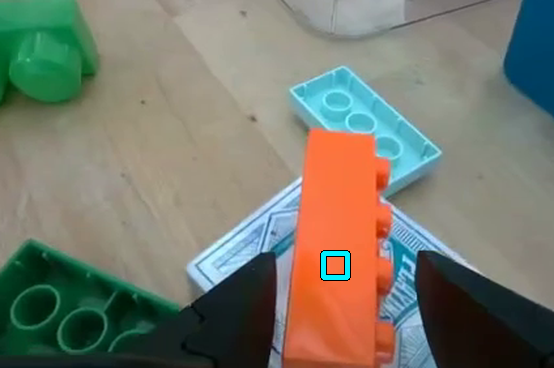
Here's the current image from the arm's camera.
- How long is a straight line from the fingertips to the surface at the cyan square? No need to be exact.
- around 14 mm
